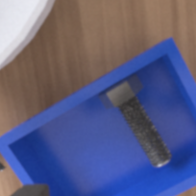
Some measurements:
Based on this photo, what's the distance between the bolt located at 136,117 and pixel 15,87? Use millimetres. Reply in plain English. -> A straight line from the bolt located at 136,117 to pixel 15,87 would be 90 mm long.
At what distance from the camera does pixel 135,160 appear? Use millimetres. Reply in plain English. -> Relative to the camera, pixel 135,160 sits at a depth of 193 mm.
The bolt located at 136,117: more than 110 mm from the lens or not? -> yes
